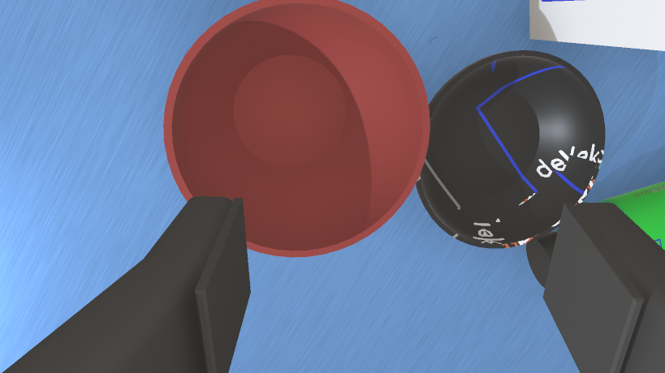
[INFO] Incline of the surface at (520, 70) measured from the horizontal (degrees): 50 degrees
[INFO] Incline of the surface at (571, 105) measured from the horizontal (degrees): 57 degrees
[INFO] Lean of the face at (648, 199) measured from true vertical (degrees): 15 degrees
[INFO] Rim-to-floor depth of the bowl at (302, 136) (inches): 2.1 in
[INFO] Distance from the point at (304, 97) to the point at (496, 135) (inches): 4.2 in
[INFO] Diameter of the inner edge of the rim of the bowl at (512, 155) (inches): 3.8 in
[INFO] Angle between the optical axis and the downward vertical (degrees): 20 degrees
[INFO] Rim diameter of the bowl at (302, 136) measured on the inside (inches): 4.0 in
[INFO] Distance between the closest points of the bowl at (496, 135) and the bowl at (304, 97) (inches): 0.4 in
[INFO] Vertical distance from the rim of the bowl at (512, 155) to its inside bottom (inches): 1.1 in
